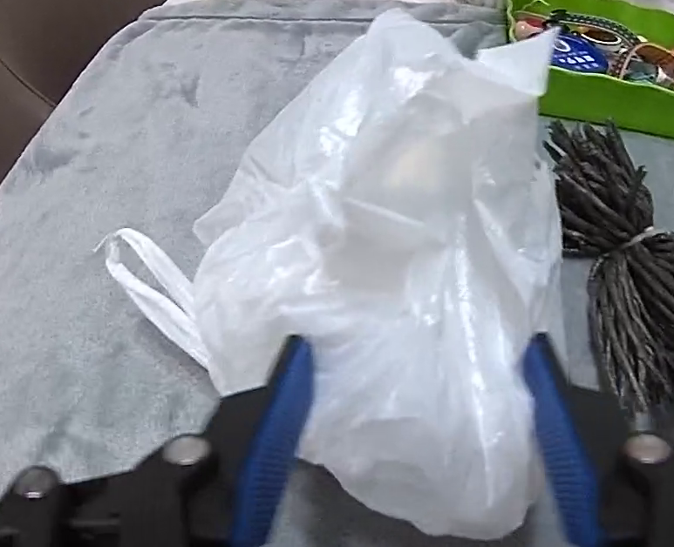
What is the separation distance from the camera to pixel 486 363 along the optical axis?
11.8 cm

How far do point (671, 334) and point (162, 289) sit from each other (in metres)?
0.23

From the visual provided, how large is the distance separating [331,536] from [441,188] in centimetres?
14.1

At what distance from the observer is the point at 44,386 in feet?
0.74

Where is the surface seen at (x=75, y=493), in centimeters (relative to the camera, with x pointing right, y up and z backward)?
(-4.6, -3.9, -8.0)

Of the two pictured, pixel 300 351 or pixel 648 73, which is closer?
pixel 300 351

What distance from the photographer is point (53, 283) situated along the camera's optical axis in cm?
26.2

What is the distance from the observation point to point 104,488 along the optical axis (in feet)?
0.27

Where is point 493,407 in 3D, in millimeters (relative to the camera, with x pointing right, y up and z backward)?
(35, -31, -115)

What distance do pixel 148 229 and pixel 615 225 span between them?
0.25 metres

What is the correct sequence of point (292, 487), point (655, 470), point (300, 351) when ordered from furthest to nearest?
point (292, 487) → point (300, 351) → point (655, 470)

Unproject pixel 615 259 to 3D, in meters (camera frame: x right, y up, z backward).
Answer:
(0.136, 0.005, -0.239)

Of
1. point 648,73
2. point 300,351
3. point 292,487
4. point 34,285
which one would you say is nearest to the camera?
point 300,351

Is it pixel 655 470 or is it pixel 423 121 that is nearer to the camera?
pixel 655 470

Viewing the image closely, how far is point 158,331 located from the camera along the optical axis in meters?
0.25

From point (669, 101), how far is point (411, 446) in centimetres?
32.5

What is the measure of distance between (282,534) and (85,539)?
130 millimetres

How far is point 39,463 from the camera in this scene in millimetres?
202

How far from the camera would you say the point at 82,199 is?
0.30m

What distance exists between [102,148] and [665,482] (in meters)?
0.35

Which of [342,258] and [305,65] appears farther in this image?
[305,65]

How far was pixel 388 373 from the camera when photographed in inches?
4.85

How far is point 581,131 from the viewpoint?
0.24 meters
